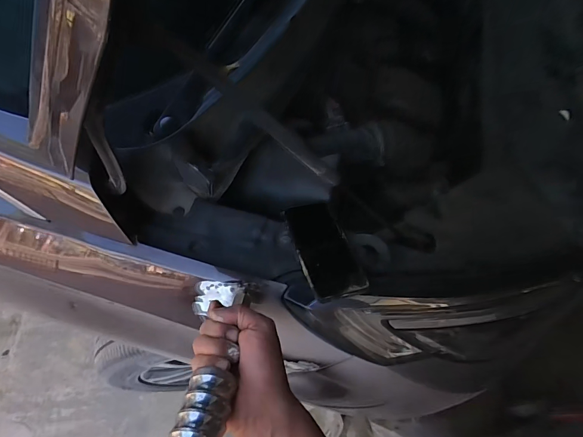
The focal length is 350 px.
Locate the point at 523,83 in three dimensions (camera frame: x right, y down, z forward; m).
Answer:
(0.566, -0.328, 0.846)

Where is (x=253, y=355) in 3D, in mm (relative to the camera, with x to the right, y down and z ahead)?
(-39, 139, 352)

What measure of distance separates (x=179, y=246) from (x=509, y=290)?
595mm

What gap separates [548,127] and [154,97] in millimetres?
817

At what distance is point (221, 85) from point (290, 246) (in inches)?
11.00

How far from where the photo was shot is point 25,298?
158.6 centimetres

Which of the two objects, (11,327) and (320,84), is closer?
(320,84)

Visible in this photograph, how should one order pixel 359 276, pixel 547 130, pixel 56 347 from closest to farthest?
pixel 359 276, pixel 547 130, pixel 56 347

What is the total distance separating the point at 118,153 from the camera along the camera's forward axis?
0.465m

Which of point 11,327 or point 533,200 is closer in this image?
point 533,200

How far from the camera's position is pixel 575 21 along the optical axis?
2.887 feet

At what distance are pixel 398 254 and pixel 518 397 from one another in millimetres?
1001

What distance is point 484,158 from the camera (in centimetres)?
71.7

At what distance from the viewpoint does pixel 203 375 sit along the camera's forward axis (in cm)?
33.9

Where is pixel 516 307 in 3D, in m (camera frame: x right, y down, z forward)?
(0.416, 0.164, 0.645)

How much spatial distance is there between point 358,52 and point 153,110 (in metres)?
0.547

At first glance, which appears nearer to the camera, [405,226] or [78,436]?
[405,226]

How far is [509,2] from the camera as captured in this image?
99.3 centimetres

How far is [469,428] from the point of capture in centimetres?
108.8

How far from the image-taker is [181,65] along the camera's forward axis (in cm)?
53.8

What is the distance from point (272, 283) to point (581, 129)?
0.747 m

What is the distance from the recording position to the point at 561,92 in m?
0.826

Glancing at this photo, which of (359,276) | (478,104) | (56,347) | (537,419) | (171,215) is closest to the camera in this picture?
(359,276)
